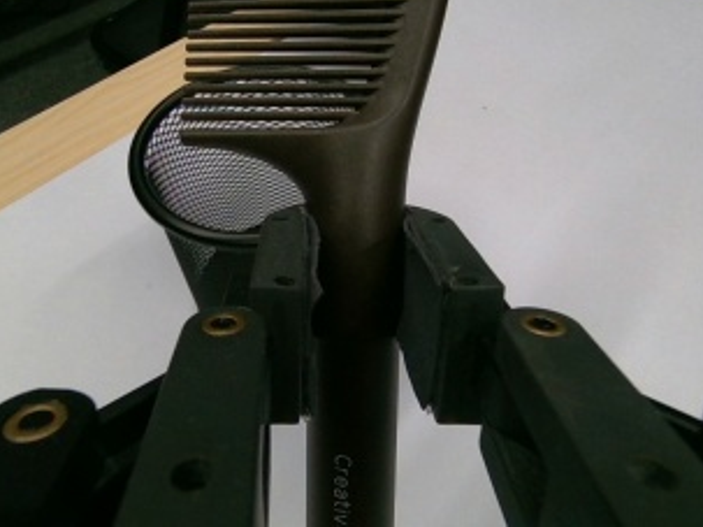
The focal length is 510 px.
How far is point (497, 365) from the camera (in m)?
0.074
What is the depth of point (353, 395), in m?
0.096
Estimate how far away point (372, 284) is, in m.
0.096
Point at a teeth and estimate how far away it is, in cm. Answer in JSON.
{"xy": [293, 29], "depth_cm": 9.2}
